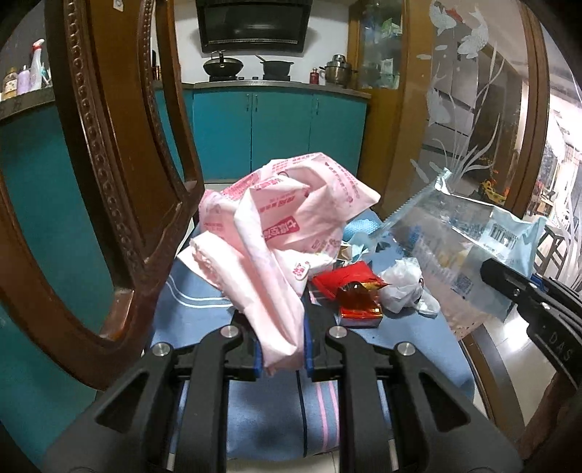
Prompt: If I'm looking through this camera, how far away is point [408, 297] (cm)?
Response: 25.4

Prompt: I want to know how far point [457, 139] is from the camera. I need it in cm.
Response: 65.5

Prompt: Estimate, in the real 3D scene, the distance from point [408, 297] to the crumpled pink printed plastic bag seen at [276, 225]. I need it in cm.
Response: 23.8

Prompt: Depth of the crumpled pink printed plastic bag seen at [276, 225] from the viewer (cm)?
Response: 11.2

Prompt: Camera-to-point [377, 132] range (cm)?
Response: 134.7

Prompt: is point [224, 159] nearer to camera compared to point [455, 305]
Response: No

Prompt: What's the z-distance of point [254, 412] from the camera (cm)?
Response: 17.1

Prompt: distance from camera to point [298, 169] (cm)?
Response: 11.2

